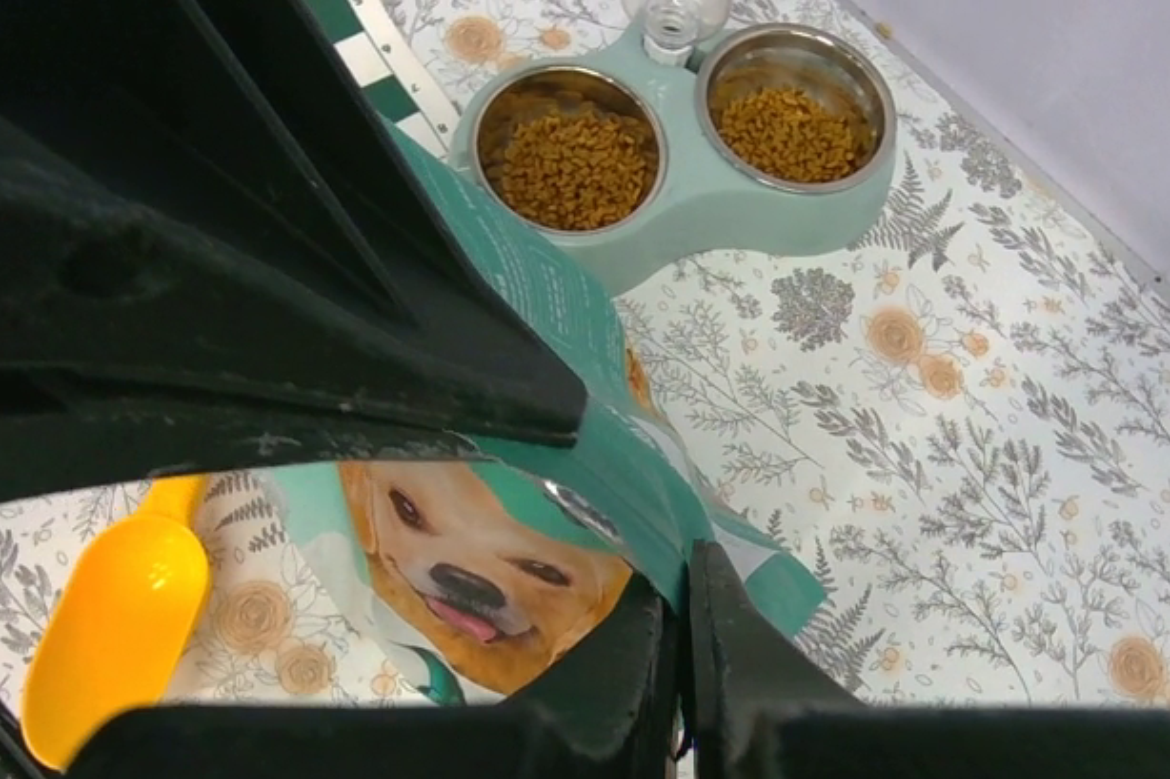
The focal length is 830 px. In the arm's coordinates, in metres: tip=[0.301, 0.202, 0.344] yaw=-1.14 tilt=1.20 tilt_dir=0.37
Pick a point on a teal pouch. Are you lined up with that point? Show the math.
Teal pouch: at (610, 496)
Going straight down, the gripper lands at: (605, 676)
Offset right in the picture ≈ -0.014 m
Offset up in the picture ≈ 0.010 m
Picture right, in the arm's axes = (cos(yaw), sin(yaw)) = (cos(-1.14), sin(-1.14)) = (0.418, -0.909)
Picture up, in the arm's axes = (-sin(yaw), cos(yaw)) = (0.909, 0.418)
Move = offset right × picture right + offset up × picture up = -0.014 × (0.418, -0.909) + 0.010 × (0.909, 0.418) = (0.003, 0.017) m
Target = tip + move = (0.301, 0.202) + (0.003, 0.017) = (0.304, 0.219) m
Length of the move = √(0.003² + 0.017²) = 0.017 m
Lined up (within 0.02 m)? 0.017 < 0.02, so yes
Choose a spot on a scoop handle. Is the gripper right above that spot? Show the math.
Scoop handle: at (172, 498)
Going straight down, the gripper lands at: (605, 676)
Offset right in the picture ≈ -0.228 m
Offset up in the picture ≈ 0.084 m
Picture right, in the arm's axes = (cos(yaw), sin(yaw)) = (cos(-1.14), sin(-1.14)) = (0.418, -0.909)
Picture up, in the arm's axes = (-sin(yaw), cos(yaw)) = (0.909, 0.418)
Move = offset right × picture right + offset up × picture up = -0.228 × (0.418, -0.909) + 0.084 × (0.909, 0.418) = (-0.019, 0.242) m
Target = tip + move = (0.301, 0.202) + (-0.019, 0.242) = (0.282, 0.444) m
Length of the move = √((-0.019)² + 0.242²) = 0.243 m
Lined up (within 0.02 m)? 0.243 ≥ 0.02, so no
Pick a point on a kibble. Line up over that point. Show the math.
Kibble: at (570, 172)
Going straight down, the gripper lands at: (605, 676)
Offset right in the picture ≈ -0.034 m
Offset up in the picture ≈ 0.303 m
Picture right, in the arm's axes = (cos(yaw), sin(yaw)) = (cos(-1.14), sin(-1.14)) = (0.418, -0.909)
Picture up, in the arm's axes = (-sin(yaw), cos(yaw)) = (0.909, 0.418)
Move = offset right × picture right + offset up × picture up = -0.034 × (0.418, -0.909) + 0.303 × (0.909, 0.418) = (0.261, 0.158) m
Target = tip + move = (0.301, 0.202) + (0.261, 0.158) = (0.562, 0.360) m
Length of the move = √(0.261² + 0.158²) = 0.305 m
Lined up before the move (within 0.02 m)? 0.305 ≥ 0.02, so no
